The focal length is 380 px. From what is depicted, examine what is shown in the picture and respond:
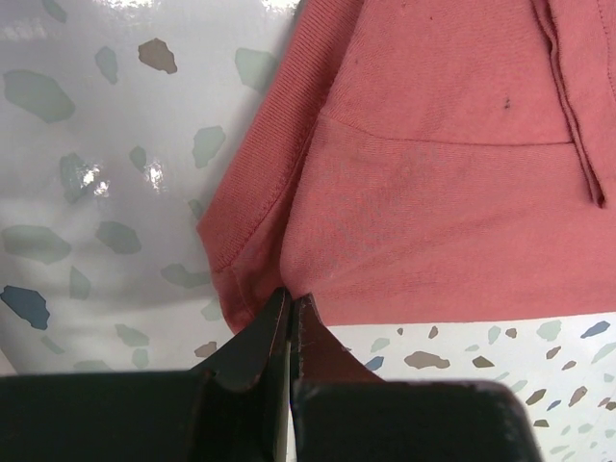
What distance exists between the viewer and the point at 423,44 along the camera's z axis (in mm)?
126

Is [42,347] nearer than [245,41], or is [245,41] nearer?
[245,41]

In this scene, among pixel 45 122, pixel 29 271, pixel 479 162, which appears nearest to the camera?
pixel 45 122

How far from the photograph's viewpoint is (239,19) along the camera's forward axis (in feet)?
0.364

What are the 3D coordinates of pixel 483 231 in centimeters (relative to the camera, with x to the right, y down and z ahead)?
(7.7, -0.1, 17.0)

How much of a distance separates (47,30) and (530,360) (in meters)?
0.278

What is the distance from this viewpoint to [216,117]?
122 millimetres

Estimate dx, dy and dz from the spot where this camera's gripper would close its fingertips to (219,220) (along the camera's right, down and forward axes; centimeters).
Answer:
(-2.6, -2.9, -1.0)

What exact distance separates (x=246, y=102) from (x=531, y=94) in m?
0.109

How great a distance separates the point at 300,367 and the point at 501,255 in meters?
0.141

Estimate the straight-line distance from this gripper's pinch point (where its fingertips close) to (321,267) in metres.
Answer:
0.016

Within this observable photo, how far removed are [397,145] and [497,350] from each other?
0.147 m

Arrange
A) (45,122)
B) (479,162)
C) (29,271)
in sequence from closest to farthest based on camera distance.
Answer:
(45,122), (29,271), (479,162)

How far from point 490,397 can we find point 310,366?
4.8 cm

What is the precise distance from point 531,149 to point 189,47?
0.137 metres

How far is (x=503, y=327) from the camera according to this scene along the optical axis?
20.9cm

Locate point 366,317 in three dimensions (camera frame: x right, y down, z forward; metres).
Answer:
(0.025, 0.039, 0.178)

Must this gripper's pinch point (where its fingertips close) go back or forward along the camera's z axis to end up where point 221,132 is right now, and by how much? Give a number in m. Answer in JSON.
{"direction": "back", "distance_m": 0.023}

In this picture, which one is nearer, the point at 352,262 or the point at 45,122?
the point at 45,122

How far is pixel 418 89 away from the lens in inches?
5.25

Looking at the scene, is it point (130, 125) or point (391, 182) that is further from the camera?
point (391, 182)

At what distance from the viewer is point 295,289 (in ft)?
0.504

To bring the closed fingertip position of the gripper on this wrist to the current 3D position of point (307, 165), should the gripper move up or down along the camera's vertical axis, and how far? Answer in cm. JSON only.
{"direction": "up", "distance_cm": 4.9}

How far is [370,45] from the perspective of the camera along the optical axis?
0.122m

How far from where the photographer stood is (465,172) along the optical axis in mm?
153

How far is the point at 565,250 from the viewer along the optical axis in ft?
0.613

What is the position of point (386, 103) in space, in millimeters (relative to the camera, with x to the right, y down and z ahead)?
(26, -46, 133)
